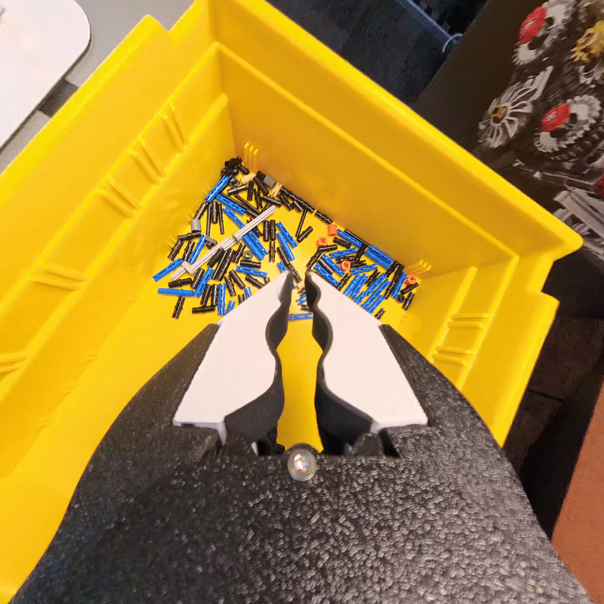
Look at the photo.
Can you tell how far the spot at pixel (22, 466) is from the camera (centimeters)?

Close to 16.1 cm.

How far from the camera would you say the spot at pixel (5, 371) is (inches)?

Maybe 4.7 in.

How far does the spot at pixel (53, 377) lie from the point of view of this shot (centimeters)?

The camera is 14.7 cm from the spot at pixel (53, 377).

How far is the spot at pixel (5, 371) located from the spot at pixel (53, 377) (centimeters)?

roughly 3.1 cm

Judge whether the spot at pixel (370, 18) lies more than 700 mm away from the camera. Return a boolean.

true

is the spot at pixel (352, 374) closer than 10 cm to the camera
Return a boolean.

true

